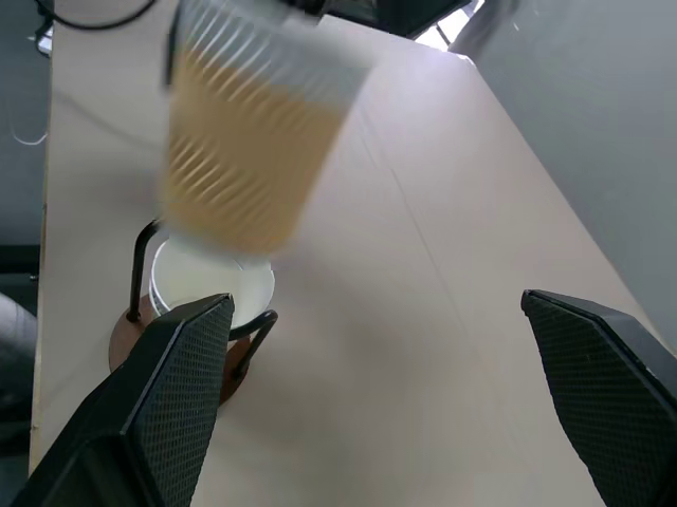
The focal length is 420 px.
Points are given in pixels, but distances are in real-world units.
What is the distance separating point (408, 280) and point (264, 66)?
0.373m

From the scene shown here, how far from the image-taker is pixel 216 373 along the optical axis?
0.300 feet

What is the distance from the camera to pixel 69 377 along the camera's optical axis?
0.290m

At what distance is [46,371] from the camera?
0.287 meters

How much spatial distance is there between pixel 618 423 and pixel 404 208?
0.480 meters

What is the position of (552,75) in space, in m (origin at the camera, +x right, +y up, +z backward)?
(0.469, 0.384, -0.892)

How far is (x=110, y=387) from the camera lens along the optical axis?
6.4 centimetres

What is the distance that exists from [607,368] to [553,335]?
0.019 m

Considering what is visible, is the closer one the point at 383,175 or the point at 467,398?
the point at 467,398

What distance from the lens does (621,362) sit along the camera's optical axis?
68 millimetres

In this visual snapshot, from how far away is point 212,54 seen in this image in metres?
0.132

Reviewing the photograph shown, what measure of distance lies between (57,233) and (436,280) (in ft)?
1.242

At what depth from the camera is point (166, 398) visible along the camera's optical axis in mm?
66

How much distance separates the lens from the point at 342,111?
0.492ft

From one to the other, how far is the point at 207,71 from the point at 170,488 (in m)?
0.118

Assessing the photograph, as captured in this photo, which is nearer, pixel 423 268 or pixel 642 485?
pixel 642 485

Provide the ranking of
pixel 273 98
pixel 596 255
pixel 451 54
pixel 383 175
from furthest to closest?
1. pixel 451 54
2. pixel 596 255
3. pixel 383 175
4. pixel 273 98

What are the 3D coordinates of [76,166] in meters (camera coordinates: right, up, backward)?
(-0.231, 0.081, -0.379)

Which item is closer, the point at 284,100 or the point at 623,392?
the point at 623,392

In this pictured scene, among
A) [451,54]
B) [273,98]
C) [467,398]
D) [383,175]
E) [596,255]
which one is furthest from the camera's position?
[451,54]

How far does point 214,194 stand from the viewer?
0.505ft

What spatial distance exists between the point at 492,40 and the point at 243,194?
1.061 meters

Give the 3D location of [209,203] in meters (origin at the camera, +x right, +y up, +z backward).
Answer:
(-0.045, 0.019, -0.156)
